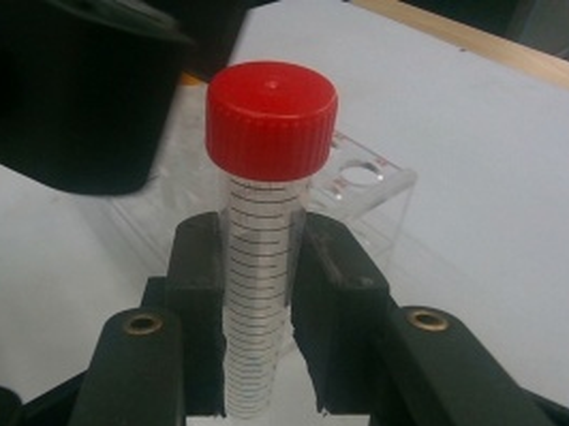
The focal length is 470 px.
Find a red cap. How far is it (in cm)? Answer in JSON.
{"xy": [272, 99], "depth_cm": 6.3}
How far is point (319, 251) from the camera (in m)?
0.080
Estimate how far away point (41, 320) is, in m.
0.232
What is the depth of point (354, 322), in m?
0.074
